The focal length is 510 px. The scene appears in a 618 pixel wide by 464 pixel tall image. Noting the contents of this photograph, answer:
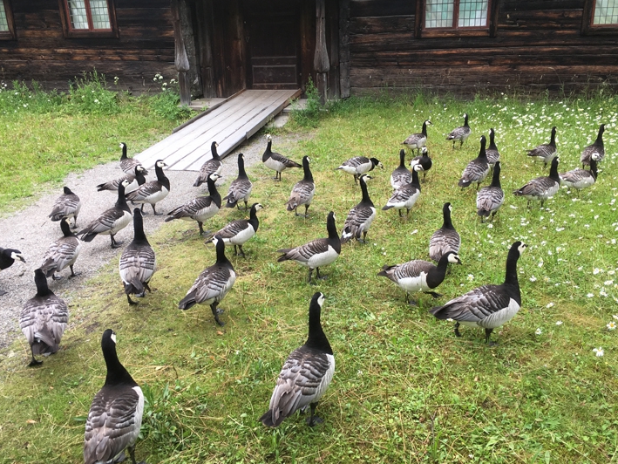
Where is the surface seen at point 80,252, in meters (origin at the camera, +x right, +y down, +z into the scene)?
(-3.82, 0.34, 8.42)

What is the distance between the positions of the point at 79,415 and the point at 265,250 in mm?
3820

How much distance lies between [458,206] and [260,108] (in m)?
8.47

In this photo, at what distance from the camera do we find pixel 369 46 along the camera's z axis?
1644 centimetres

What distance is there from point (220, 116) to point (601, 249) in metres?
11.0

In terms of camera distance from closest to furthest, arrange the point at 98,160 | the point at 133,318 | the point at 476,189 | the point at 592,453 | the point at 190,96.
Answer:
the point at 592,453, the point at 133,318, the point at 476,189, the point at 98,160, the point at 190,96

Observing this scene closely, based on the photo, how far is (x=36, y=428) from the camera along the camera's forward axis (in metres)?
4.77

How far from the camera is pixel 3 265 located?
23.5ft

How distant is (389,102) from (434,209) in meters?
8.07

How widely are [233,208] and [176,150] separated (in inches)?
141

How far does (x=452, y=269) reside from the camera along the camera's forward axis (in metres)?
7.20

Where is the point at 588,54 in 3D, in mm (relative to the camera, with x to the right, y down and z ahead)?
(8307, -5268, 15068)

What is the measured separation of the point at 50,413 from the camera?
16.1 feet

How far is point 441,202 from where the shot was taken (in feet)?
31.1

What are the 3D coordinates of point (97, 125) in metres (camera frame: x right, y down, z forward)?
(-6.40, -3.23, 15.24)

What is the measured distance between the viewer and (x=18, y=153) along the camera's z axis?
41.7 ft

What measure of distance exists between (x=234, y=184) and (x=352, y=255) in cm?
284

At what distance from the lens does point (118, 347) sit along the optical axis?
231 inches

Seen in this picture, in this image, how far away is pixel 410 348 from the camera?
5.66 metres

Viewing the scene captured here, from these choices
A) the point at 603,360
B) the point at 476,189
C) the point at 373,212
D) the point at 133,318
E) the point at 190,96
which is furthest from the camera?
the point at 190,96

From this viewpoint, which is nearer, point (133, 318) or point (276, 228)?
point (133, 318)

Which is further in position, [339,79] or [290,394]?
[339,79]
